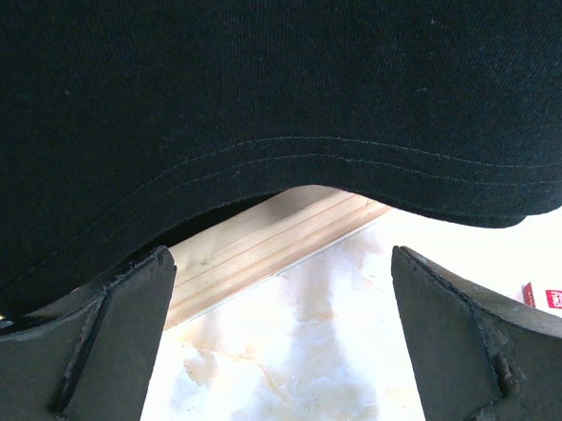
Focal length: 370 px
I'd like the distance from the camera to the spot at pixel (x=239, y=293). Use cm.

22.6cm or so.

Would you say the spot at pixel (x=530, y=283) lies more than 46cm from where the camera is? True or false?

False.

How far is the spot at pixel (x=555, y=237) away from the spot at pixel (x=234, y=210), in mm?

That's roughly 193mm.

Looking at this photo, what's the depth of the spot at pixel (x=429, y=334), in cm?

It's 10.9cm away.

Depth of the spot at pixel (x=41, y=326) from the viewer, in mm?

It's about 72mm away.

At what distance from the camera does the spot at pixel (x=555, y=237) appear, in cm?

Close to 22.2cm.

